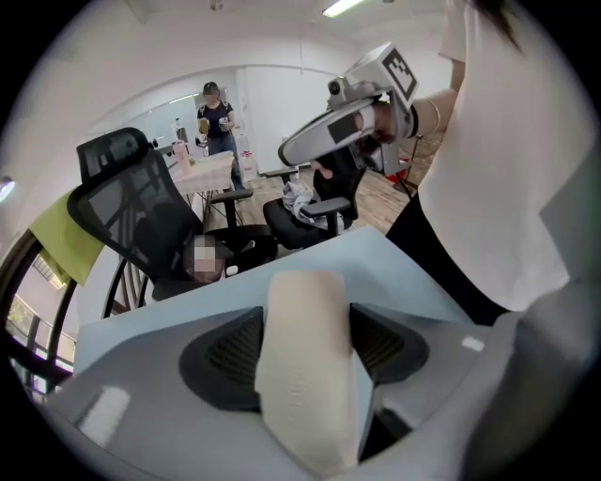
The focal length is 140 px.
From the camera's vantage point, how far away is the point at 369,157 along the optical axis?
0.15 m

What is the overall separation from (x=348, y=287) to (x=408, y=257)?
136 mm

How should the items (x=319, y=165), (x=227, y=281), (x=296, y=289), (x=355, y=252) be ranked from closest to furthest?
(x=296, y=289), (x=319, y=165), (x=227, y=281), (x=355, y=252)

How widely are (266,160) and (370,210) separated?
7.381 feet

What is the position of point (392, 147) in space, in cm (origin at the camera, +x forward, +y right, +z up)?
(13.6, 10.6, 10.8)

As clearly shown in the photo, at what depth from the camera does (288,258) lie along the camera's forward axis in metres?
0.24

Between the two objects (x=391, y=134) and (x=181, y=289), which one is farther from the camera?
(x=181, y=289)

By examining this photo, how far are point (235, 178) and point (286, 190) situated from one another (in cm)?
148.1

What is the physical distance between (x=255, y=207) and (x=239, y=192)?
125.2 cm

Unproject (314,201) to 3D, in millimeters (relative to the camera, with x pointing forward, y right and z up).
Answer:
(974, 74, 256)

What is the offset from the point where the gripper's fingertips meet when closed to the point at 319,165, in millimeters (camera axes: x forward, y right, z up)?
(56, 12, 144)

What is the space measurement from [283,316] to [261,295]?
13.2cm

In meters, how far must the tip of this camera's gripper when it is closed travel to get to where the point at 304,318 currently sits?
0.04

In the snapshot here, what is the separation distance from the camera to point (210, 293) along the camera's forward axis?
0.19 meters

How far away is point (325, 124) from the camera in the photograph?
0.10 meters

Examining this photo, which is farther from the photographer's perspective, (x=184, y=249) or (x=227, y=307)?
(x=184, y=249)

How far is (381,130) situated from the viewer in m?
0.13

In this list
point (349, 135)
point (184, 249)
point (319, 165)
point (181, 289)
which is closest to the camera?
point (349, 135)

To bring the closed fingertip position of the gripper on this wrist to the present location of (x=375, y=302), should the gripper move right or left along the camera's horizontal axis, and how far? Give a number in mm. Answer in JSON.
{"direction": "right", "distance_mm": 92}

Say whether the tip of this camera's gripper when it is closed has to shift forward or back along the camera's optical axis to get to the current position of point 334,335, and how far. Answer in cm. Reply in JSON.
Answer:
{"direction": "back", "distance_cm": 4.2}

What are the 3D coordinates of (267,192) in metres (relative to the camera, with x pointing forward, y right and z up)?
(2.240, -0.605, 0.758)

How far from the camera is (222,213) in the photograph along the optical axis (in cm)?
177.3

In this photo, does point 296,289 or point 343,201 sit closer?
point 296,289

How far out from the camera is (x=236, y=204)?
6.488 ft

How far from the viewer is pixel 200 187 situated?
0.86 m

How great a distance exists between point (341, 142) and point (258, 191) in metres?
2.41

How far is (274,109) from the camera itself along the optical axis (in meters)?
2.07
